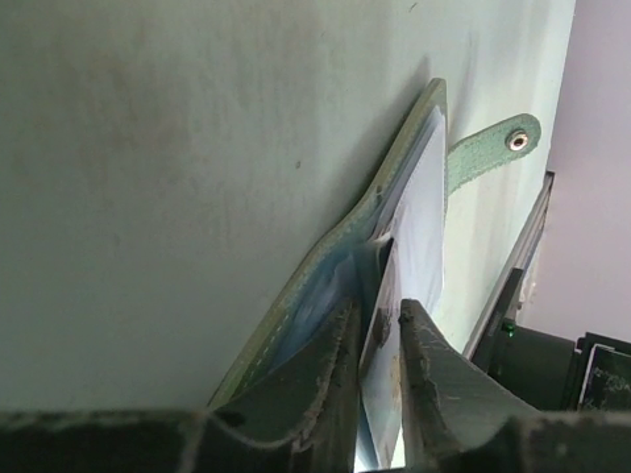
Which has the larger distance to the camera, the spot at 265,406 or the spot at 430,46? Ranking the spot at 265,406 and the spot at 430,46 by depth, the farther comes out as the spot at 430,46.
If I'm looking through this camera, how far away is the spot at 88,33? Along the camera's viewing axis, the spot at 88,33 is 7.2 centimeters out.
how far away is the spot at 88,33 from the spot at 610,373 The distance separating the spot at 610,373 and the spot at 88,33 is roughly 40.3 centimeters.
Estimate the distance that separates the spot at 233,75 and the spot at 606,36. Straight-line distance, the spot at 233,75 to the spot at 606,36: 61.1 centimeters.
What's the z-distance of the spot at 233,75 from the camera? From where the picture was taken, the spot at 233,75 is about 9.8 centimeters away.
